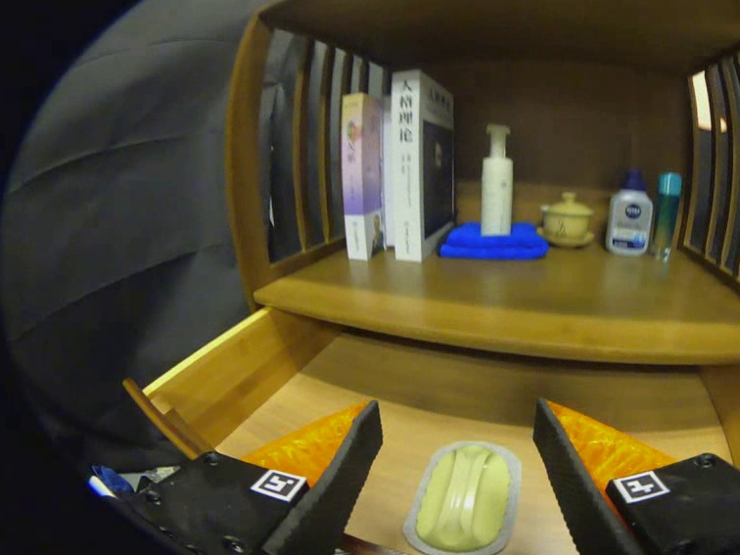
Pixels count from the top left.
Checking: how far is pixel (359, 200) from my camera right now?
0.39 meters
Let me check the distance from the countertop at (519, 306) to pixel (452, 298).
0.06 meters
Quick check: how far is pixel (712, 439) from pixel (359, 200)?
0.49 meters
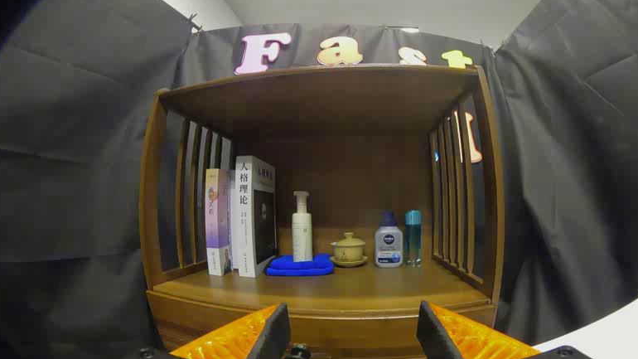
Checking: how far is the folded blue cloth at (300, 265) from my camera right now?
0.52 meters
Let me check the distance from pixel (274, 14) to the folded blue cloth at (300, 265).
3.07 meters
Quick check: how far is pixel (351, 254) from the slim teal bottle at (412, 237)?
0.14 meters
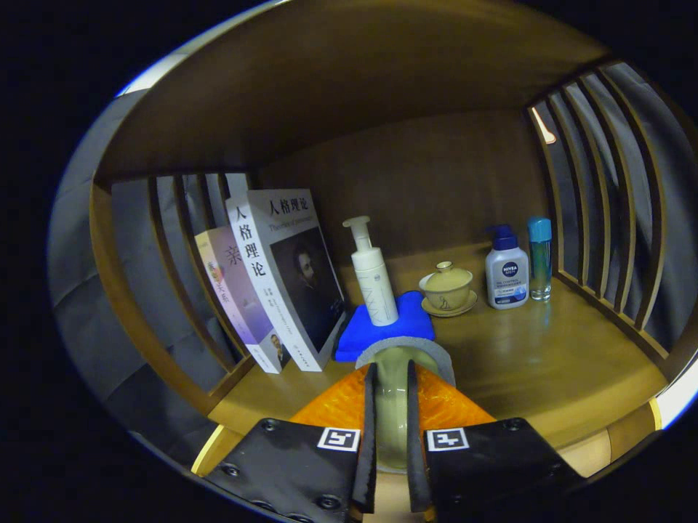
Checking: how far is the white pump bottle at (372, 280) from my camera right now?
0.32 meters
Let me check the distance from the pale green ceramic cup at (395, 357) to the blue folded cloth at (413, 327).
0.17 meters
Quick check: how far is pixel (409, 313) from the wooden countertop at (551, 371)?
0.22 meters
